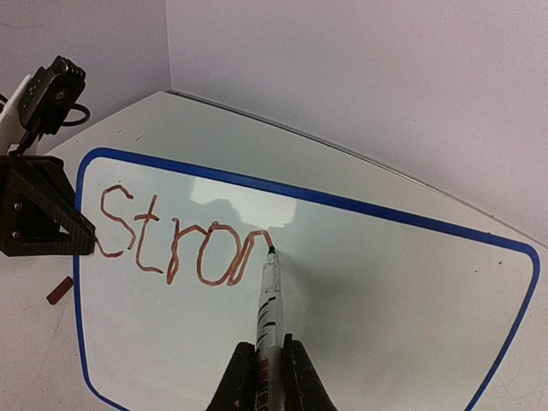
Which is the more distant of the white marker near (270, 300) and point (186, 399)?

Point (186, 399)

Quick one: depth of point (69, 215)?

15.4 cm

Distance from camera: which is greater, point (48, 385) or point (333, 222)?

Point (48, 385)

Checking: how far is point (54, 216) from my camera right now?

15.1 cm

